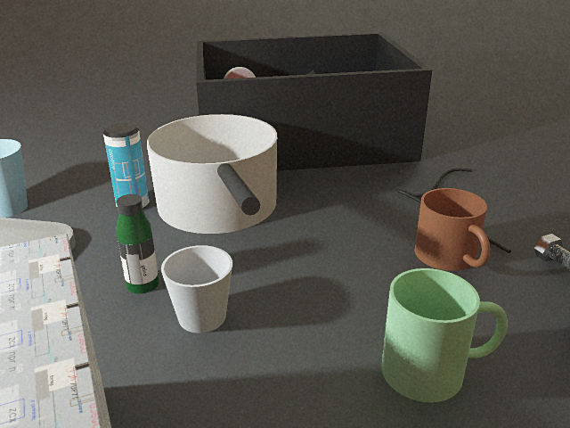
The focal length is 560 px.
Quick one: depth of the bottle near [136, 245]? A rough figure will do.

The camera is 67 centimetres from the bottle near [136, 245].

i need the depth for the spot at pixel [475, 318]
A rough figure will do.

Roughly 52 centimetres.

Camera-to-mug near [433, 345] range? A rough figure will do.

Approximately 52 centimetres.

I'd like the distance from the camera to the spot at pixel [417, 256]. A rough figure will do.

The spot at pixel [417, 256] sits about 78 centimetres away.

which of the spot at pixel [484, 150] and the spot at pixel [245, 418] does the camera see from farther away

My answer is the spot at pixel [484, 150].

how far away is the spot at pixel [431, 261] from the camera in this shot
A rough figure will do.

The spot at pixel [431, 261] sits about 75 centimetres away.

